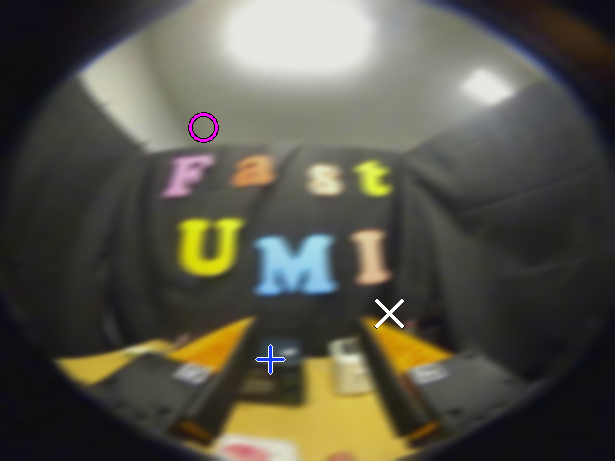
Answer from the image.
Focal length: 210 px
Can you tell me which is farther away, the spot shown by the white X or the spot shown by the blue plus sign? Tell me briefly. The spot shown by the white X is the more distant one.
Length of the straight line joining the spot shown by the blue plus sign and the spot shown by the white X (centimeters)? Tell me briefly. 69.8 centimeters or so.
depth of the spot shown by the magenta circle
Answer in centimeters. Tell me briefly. 271.6 centimeters, roughly.
